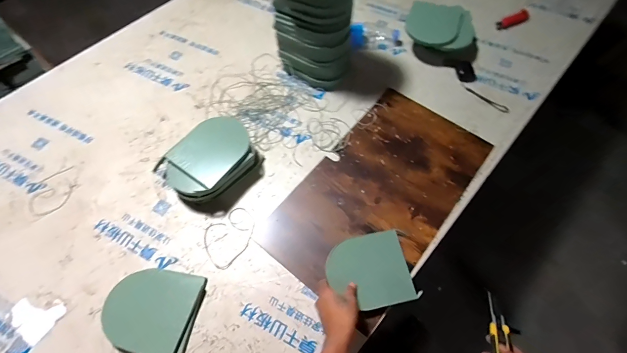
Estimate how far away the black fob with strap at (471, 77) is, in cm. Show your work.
Edge pixels: (460, 60), (504, 113)
Actual size ≈ 20.1 cm
Apparent size = √((504 − 460)² + (113 − 60)²) = 69 px
Focal length ≈ 320 px
Distance from the camera = focal length × actual size / apparent size = 320 × 20.1 / 69 = 93.2 cm
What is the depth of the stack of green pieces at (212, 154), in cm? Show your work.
Edge pixels: (174, 190), (245, 127)
Actual size ≈ 22.6 cm
Apparent size = √((245 − 174)² + (190 − 127)²) = 95 px
Distance from the camera = focal length × actual size / apparent size = 320 × 22.6 / 95 = 76.1 cm
